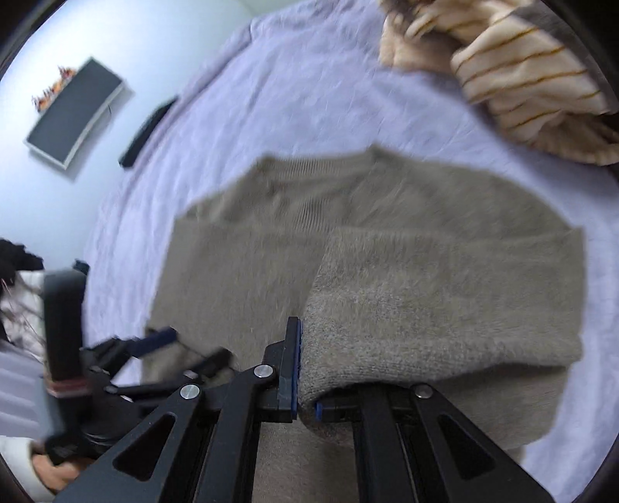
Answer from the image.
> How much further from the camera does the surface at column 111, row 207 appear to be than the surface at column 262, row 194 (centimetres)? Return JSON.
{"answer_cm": 30.3}
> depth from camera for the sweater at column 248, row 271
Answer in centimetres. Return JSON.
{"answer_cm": 21.3}
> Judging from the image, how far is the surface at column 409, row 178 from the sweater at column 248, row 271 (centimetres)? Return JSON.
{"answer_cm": 16.2}
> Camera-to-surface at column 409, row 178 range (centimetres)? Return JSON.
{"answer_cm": 17.3}
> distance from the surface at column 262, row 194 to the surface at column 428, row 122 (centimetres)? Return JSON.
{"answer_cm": 18.7}
